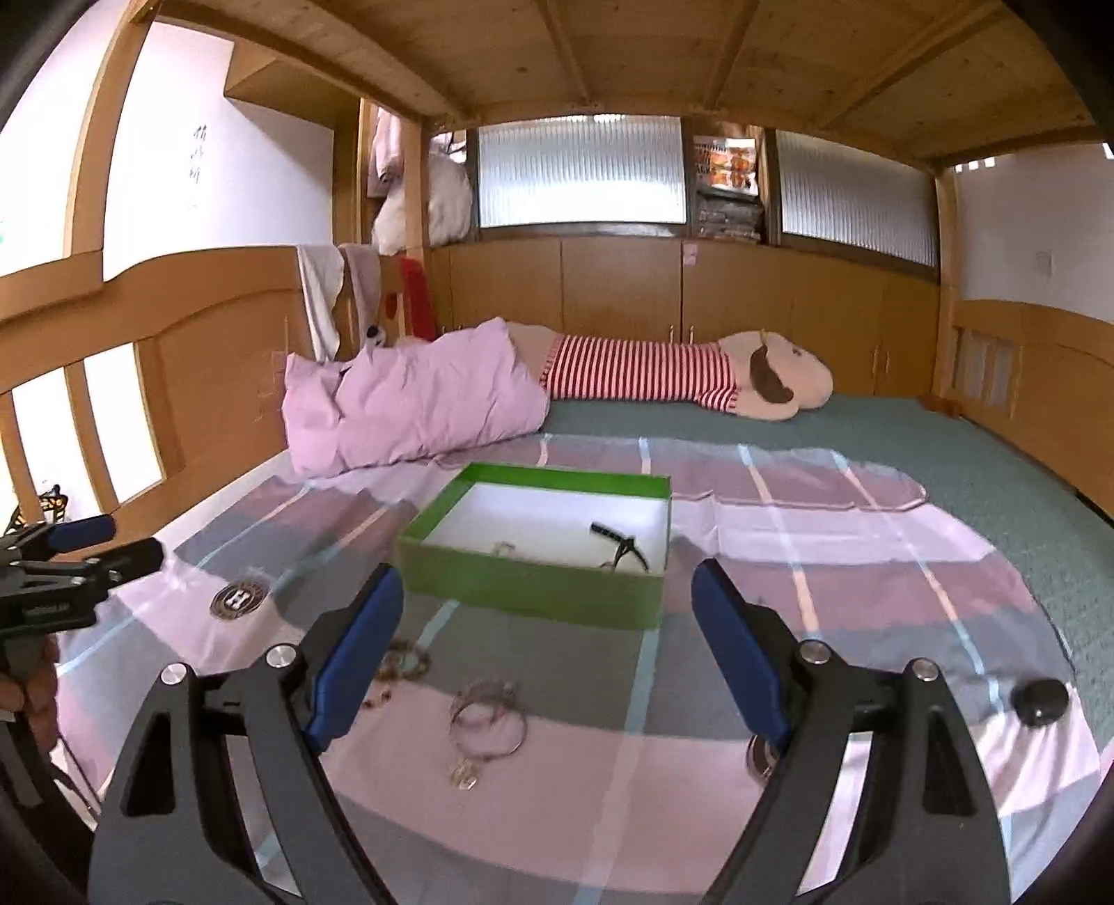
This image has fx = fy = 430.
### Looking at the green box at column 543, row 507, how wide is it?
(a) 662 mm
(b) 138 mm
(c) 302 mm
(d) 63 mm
c

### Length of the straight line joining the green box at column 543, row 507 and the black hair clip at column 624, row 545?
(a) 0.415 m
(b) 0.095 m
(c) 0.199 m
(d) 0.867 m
c

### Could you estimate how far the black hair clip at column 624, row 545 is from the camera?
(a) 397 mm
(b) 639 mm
a

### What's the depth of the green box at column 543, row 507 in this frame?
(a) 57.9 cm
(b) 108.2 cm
a

